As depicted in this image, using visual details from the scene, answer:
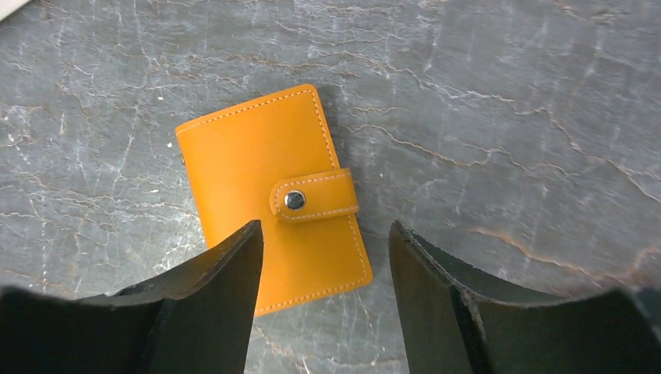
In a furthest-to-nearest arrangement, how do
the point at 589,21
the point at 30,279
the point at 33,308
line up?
the point at 30,279, the point at 589,21, the point at 33,308

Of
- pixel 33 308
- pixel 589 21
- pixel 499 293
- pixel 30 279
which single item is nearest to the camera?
pixel 33 308

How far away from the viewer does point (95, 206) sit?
193 mm

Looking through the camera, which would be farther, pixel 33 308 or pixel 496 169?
pixel 496 169

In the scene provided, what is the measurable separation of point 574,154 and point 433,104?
74mm

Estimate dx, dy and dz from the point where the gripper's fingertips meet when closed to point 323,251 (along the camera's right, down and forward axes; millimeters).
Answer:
(-1, 15, 18)

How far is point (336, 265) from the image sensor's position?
0.551 ft

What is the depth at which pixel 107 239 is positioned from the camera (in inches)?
7.62

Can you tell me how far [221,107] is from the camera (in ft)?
0.60

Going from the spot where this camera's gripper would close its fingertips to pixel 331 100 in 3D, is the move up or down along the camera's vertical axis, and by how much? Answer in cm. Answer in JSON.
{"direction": "up", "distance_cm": 6.2}

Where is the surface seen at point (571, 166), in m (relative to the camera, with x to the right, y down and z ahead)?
(0.122, -0.011, 0.167)

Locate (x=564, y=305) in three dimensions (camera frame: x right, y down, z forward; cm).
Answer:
(3.0, 1.5, 4.2)

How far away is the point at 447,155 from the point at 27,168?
238 millimetres

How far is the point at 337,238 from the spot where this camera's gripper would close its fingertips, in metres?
0.02

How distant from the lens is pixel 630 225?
16.7 cm

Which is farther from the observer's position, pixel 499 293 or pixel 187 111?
pixel 187 111

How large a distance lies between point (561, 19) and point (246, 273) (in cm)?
18.7

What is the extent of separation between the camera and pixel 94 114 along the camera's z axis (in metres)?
0.19

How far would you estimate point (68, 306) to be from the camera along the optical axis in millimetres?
42

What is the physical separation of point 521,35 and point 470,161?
0.217 ft

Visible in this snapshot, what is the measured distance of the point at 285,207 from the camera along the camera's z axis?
6.41 inches

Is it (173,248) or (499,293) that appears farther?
(173,248)

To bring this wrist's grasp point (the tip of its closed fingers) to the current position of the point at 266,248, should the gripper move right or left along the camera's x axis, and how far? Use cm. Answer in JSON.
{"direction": "left", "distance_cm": 2.9}

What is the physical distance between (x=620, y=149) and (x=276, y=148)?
16.9 cm

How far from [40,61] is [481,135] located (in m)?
0.24

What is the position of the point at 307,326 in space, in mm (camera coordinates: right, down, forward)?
(-12, 76, 186)

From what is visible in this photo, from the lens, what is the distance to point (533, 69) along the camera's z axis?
0.543ft
